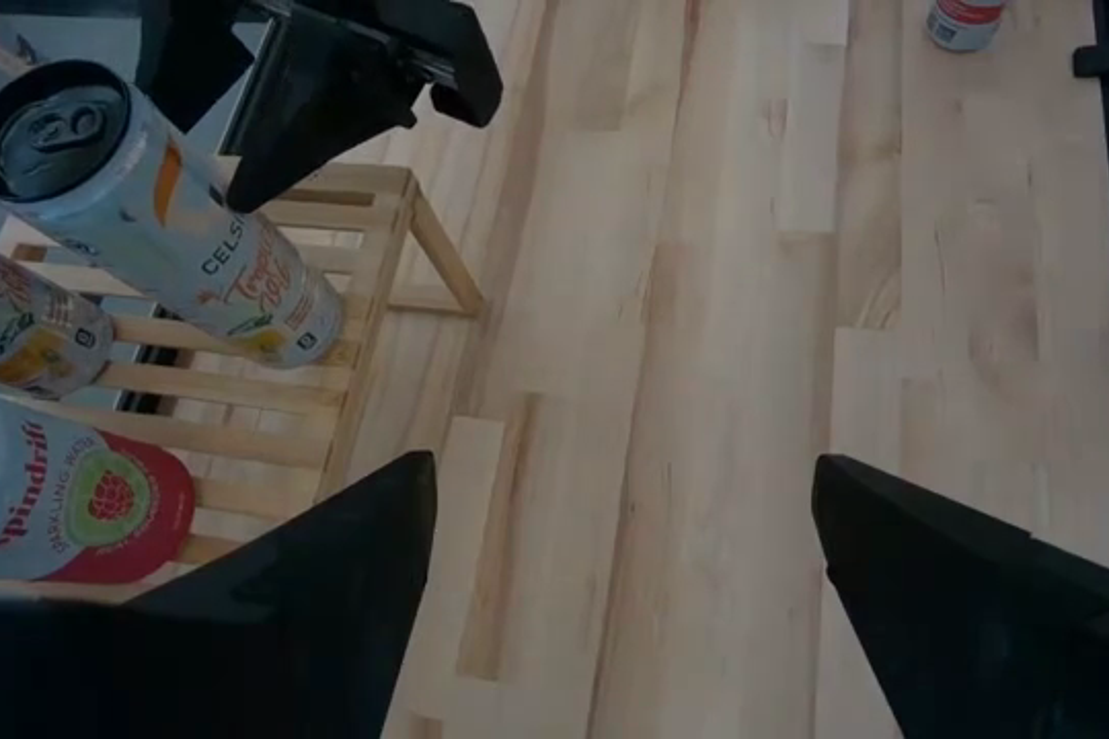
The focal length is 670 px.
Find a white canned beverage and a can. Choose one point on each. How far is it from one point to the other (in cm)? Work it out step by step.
White canned beverage: at (9, 327), depth: about 30.4 cm
Can: at (77, 154), depth: about 20.9 cm
Gap across the image: about 11.4 cm
Depth gap = 30.4 - 20.9 = 9.5 cm
Straight-line distance = sqrt(gap across the image^2 + depth gap^2) = sqrt(11.4^2 + 9.5^2) = 14.8 cm
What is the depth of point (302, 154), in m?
0.26
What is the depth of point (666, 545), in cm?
45.9
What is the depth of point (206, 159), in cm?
24.5
